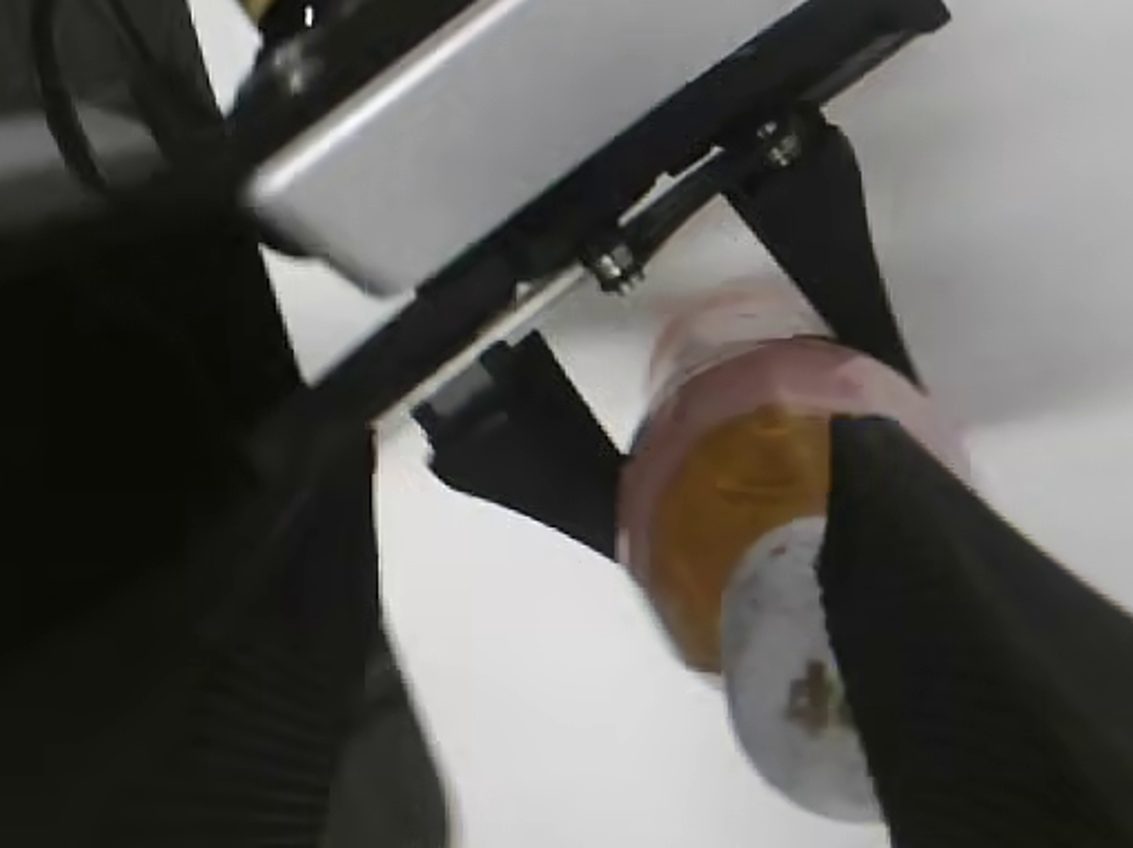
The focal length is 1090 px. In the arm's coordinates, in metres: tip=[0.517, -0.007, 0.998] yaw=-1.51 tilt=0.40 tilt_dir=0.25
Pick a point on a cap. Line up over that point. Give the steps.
Cap: at (804, 697)
Going straight down, the gripper lands at: (632, 413)
Error right in the image ≈ 0.022 m
Error up in the image ≈ -0.021 m
Image right, in the arm's axes = (cos(yaw), sin(yaw)) = (cos(-1.51), sin(-1.51)) = (0.061, -0.998)
Image up, in the arm's axes = (-sin(yaw), cos(yaw)) = (0.998, 0.061)
Move = error right × image right + error up × image up = 0.022 × (0.061, -0.998) + (-0.021) × (0.998, 0.061) = (-0.020, -0.023) m
Target = tip + move = (0.517, -0.007) + (-0.020, -0.023) = (0.497, -0.030) m
Length of the move = √((-0.020)² + (-0.023)²) = 0.030 m
Already lined up (within 0.02 m)? 0.030 ≥ 0.02, so no
